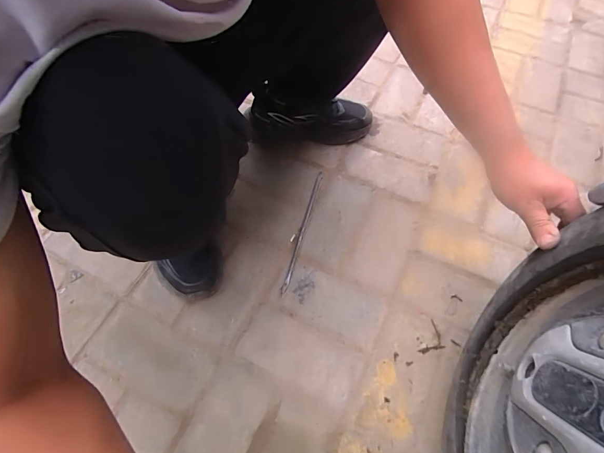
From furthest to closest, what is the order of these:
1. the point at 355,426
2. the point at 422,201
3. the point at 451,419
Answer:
the point at 422,201 → the point at 355,426 → the point at 451,419

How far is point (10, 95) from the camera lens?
0.492ft

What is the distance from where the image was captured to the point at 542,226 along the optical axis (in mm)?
344

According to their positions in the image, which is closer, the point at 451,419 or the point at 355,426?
the point at 451,419

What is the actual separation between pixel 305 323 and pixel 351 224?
0.20 meters

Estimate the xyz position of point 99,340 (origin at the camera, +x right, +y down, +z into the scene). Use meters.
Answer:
(-0.310, 0.175, 0.492)

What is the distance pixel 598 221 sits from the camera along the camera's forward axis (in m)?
0.29

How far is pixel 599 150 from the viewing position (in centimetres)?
71.1

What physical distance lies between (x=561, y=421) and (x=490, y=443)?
126 millimetres

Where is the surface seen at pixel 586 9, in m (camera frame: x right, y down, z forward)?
(0.851, -0.648, 0.995)

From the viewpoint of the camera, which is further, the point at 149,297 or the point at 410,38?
the point at 149,297

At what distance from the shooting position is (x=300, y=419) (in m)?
0.46

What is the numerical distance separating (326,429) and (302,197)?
393mm

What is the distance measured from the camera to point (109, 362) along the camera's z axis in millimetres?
479

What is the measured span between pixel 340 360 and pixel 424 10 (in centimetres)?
47.0

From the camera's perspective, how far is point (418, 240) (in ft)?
1.96

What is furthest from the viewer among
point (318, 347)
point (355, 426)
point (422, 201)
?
point (422, 201)

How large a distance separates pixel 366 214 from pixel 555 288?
331 mm

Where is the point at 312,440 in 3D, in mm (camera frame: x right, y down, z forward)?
(15, 299, 445)

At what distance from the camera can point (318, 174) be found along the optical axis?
66.7cm

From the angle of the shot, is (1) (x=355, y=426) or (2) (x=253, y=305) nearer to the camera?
(1) (x=355, y=426)

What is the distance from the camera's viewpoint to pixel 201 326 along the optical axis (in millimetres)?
514

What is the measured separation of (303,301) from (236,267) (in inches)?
5.19
